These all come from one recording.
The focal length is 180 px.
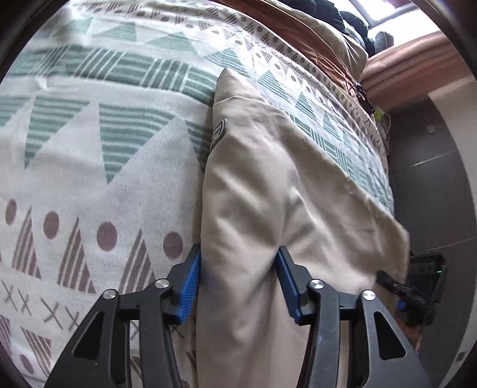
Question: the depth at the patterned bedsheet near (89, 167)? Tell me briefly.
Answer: That's 0.080 meters.

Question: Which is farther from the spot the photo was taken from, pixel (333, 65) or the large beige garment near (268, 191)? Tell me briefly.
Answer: Pixel (333, 65) is farther.

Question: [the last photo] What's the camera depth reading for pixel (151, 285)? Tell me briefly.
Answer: The depth is 0.075 meters.

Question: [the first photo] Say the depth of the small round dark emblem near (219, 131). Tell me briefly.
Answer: 0.128 meters from the camera.

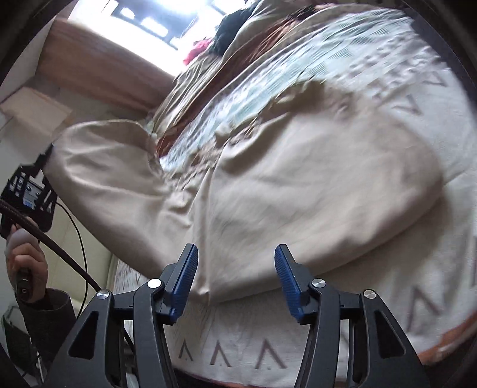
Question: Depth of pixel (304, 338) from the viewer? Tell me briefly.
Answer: Depth: 0.141 meters.

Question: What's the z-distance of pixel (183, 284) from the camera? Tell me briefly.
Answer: The depth is 0.087 meters.

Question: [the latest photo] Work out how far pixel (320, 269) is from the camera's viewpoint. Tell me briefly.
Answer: Estimated at 0.172 meters.

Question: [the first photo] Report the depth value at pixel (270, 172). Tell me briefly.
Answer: Close to 0.134 meters.

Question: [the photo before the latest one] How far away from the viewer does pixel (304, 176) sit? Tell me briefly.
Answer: The depth is 0.176 meters.

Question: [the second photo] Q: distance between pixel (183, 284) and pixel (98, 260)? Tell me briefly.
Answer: ~1.169 meters

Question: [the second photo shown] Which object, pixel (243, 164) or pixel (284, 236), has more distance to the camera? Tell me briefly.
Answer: It would be pixel (243, 164).

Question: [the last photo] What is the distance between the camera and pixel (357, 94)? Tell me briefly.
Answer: The camera is 0.209 meters from pixel (357, 94).

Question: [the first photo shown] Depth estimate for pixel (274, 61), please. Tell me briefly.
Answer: 0.247 meters from the camera.

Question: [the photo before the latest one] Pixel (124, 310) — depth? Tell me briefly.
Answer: I'd say 0.061 meters.

